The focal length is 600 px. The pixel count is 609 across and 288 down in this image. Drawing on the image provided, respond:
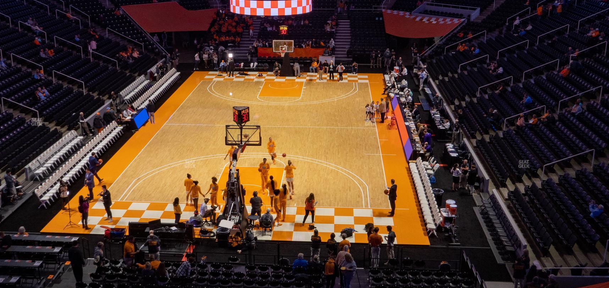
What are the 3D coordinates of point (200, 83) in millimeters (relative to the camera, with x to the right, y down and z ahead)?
(-6405, -3711, 36914)

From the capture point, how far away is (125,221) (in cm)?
1903

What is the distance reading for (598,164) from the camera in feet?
62.8

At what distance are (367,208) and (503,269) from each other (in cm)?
504

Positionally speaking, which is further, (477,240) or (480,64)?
(480,64)

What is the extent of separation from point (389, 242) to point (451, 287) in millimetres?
3015

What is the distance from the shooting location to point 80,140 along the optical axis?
2532 centimetres

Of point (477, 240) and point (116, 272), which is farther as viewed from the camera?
point (477, 240)

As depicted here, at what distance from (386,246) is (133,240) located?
7.22 m

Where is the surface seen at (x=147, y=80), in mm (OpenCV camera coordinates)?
(-9243, -3743, 35022)

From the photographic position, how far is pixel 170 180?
73.2 feet

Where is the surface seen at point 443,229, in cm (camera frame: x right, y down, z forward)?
(422, 260, 1872)

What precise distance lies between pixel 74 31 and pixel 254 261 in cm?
2505

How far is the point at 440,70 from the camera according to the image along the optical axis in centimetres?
3661

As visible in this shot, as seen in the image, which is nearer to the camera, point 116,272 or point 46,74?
point 116,272

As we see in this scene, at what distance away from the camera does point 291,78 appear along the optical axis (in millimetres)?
38739

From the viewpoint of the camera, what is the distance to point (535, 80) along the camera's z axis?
27897 millimetres

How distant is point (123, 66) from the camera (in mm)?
35582

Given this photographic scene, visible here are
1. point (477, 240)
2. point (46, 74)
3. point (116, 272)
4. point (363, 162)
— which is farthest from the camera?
point (46, 74)

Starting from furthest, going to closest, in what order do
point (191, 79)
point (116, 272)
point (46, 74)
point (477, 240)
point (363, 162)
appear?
point (191, 79), point (46, 74), point (363, 162), point (477, 240), point (116, 272)

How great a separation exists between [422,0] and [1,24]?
2911cm

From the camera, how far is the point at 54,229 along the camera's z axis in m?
18.6

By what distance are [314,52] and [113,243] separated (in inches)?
1049
